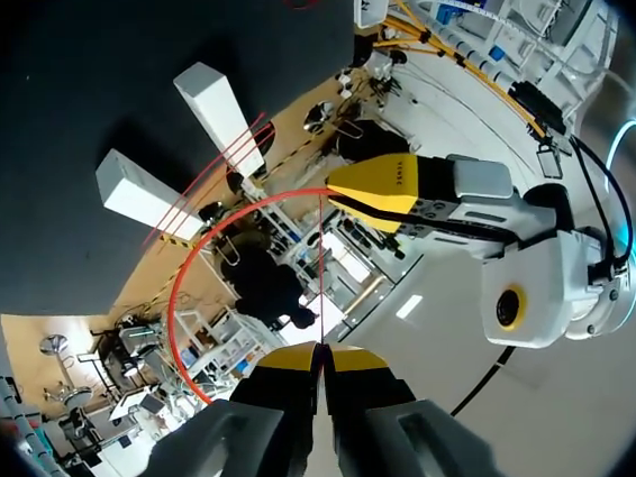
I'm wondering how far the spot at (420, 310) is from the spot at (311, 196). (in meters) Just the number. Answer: 2.757
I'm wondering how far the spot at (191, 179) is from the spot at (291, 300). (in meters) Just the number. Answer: 1.352
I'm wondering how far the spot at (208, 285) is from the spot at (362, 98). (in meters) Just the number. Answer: 3.079
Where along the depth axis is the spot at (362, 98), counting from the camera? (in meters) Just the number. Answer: 2.290
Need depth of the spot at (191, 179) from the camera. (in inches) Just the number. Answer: 21.0
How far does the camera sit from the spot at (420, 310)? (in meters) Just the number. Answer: 3.857
